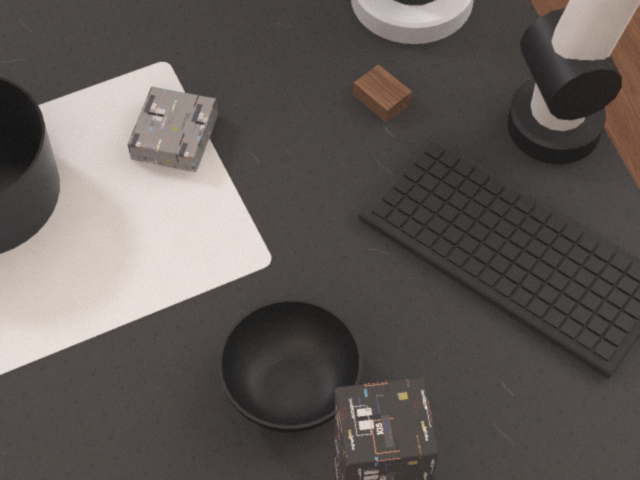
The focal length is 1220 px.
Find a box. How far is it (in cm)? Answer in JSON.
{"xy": [173, 129], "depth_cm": 130.5}
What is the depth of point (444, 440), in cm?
114.7
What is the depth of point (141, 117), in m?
1.314
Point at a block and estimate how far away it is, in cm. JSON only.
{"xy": [382, 93], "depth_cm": 134.0}
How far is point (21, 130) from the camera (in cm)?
132.4
